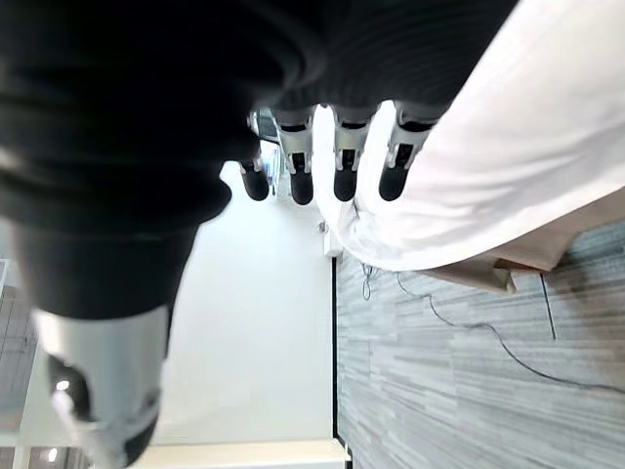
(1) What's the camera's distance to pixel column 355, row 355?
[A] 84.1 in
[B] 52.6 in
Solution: A
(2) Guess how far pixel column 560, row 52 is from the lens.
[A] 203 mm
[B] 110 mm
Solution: A
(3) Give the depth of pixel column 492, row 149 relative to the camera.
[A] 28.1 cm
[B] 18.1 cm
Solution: A
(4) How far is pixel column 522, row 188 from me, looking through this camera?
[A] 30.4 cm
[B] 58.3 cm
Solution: A
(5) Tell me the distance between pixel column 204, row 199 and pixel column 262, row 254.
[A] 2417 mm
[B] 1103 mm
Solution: A
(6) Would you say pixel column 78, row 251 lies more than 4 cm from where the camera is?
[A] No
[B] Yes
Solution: B
